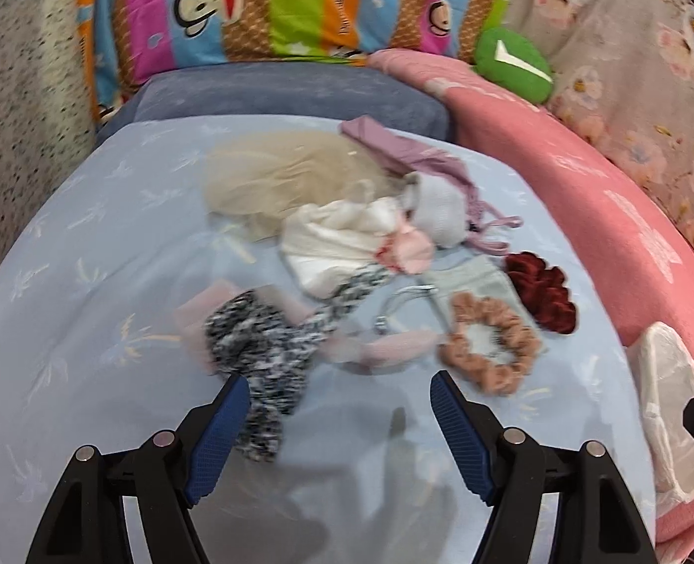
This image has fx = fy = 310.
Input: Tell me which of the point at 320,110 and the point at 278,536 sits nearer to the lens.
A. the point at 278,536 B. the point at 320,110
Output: A
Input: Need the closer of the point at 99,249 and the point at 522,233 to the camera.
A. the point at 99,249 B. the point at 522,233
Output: A
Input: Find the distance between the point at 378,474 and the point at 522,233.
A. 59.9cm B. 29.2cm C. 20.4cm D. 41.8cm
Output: B
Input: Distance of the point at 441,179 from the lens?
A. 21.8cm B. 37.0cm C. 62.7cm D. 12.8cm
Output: A
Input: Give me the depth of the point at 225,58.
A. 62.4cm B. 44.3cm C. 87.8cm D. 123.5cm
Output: A
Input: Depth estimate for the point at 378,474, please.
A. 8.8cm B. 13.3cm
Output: B
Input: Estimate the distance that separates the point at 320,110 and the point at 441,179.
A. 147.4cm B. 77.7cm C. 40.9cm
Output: C
